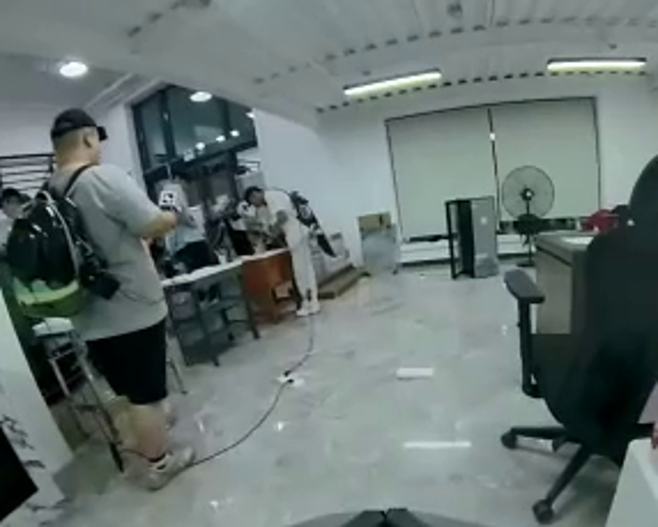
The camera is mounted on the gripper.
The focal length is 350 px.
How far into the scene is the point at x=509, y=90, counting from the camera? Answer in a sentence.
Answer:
Along the camera's viewing axis, the point at x=509, y=90 is 480.8 cm out.
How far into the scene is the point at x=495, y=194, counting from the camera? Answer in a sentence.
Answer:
Along the camera's viewing axis, the point at x=495, y=194 is 515.9 cm out.
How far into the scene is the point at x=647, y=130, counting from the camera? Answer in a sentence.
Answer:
Along the camera's viewing axis, the point at x=647, y=130 is 394.3 cm out.
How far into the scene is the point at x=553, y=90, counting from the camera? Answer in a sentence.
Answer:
Along the camera's viewing axis, the point at x=553, y=90 is 454.2 cm out.
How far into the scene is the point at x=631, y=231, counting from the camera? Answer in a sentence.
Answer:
Along the camera's viewing axis, the point at x=631, y=231 is 46.5 cm out.
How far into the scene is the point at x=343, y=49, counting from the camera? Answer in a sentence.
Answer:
Along the camera's viewing axis, the point at x=343, y=49 is 374.4 cm out.
